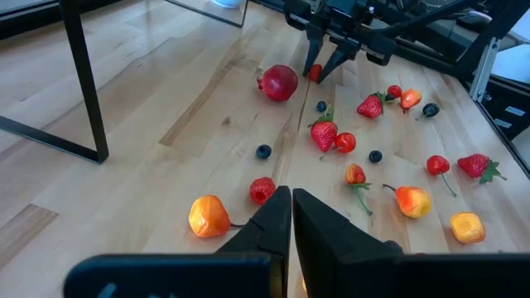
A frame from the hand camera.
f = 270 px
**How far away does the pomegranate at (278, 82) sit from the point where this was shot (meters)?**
0.360 meters

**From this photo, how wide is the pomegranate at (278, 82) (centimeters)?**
4.8 centimeters

